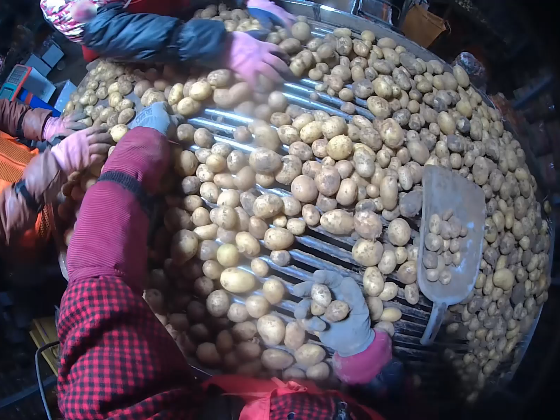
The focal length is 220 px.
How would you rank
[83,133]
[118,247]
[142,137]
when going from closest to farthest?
[118,247] → [142,137] → [83,133]

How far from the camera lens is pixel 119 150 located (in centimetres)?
23.5

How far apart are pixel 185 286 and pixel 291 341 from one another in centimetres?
21.0

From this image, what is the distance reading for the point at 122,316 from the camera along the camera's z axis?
122 mm

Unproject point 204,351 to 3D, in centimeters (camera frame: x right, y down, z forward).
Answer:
(-13.0, 25.8, 31.1)

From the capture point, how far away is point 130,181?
0.754 ft

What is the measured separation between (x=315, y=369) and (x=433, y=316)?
0.776 feet

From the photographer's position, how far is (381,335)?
0.893 ft

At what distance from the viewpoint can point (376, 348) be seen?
0.26 meters

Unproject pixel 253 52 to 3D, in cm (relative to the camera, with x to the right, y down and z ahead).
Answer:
(-4.1, -30.2, 33.0)

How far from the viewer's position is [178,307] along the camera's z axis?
0.33m

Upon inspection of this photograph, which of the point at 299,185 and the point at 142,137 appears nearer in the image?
the point at 142,137

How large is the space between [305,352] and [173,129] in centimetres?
47.7

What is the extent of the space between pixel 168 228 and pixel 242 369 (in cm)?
28.9

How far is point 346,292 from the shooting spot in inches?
10.16

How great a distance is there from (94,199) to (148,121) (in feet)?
0.64

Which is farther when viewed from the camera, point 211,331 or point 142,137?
point 211,331

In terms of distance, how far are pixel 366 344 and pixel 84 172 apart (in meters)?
0.69

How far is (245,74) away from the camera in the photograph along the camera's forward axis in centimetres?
35.8

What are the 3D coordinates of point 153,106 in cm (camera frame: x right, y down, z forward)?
(-23.5, -20.3, 32.6)

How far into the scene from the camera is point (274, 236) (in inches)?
13.42

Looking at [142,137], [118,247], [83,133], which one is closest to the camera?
[118,247]
